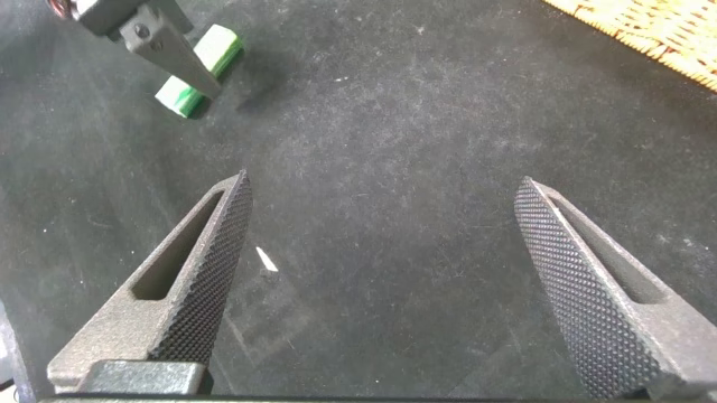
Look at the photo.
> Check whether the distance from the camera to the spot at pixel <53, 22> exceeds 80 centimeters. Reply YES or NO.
NO
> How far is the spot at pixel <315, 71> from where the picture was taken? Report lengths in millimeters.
approximately 291 millimeters
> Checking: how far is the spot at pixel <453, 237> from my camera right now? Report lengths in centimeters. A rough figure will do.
approximately 22 centimeters
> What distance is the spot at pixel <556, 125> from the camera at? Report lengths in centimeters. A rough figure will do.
approximately 23 centimeters
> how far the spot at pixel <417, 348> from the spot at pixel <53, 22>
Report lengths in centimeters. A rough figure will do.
approximately 49 centimeters
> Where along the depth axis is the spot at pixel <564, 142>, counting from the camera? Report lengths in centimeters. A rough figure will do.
approximately 23 centimeters
